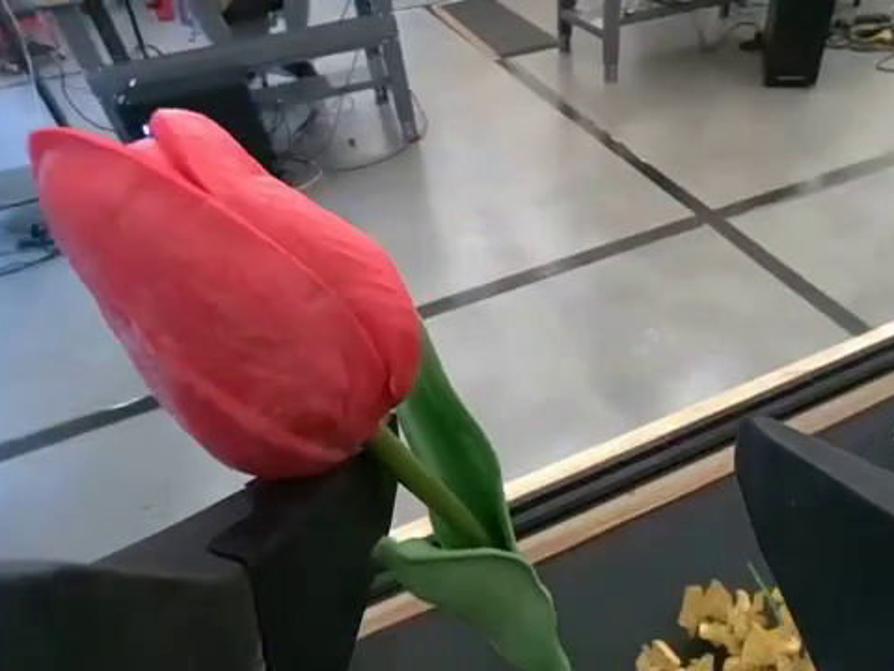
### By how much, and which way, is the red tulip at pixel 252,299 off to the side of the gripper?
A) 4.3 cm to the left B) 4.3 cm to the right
A) 4.3 cm to the left

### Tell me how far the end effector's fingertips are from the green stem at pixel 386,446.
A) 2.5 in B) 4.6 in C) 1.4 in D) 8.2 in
C) 1.4 in

